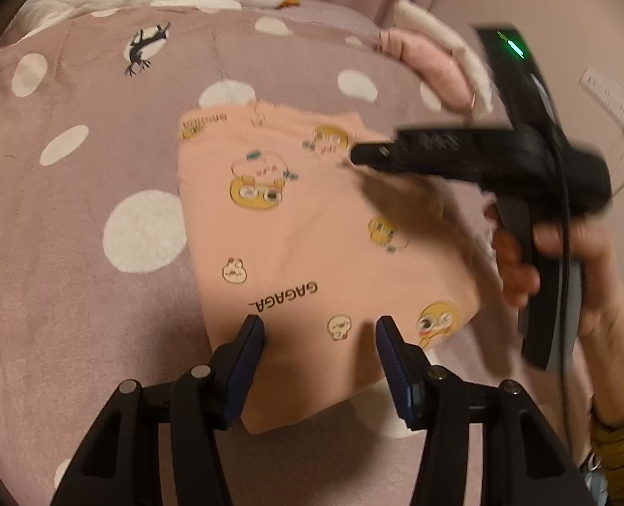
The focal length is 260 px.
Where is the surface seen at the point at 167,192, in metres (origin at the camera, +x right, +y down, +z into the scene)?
(-0.102, -0.043, 0.162)

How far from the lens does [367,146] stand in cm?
17.4

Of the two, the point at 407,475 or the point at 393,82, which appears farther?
the point at 393,82

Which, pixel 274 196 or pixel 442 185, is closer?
pixel 274 196

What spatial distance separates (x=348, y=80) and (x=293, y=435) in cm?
41.0

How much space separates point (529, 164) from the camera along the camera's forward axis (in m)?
0.075

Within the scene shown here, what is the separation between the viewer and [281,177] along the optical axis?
0.166 meters

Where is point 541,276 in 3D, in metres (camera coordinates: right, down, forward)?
(0.125, 0.012, 0.102)

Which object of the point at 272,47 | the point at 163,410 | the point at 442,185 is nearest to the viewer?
the point at 163,410

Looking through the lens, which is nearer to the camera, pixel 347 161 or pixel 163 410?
pixel 163 410

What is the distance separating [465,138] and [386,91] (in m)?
0.330

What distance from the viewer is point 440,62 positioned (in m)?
0.346

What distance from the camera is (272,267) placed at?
0.132m

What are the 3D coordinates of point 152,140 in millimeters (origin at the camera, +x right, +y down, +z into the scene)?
(-147, -103, 192)

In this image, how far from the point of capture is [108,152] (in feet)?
0.559

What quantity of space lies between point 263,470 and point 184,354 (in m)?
0.069

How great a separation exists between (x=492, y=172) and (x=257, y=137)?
0.528 ft

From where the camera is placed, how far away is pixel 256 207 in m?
0.149

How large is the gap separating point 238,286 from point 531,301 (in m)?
0.161

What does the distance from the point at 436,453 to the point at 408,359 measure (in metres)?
0.040

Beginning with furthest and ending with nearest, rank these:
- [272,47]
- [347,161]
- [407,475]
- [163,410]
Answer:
1. [272,47]
2. [347,161]
3. [407,475]
4. [163,410]

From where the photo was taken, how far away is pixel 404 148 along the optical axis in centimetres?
11.6

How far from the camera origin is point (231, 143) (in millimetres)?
175
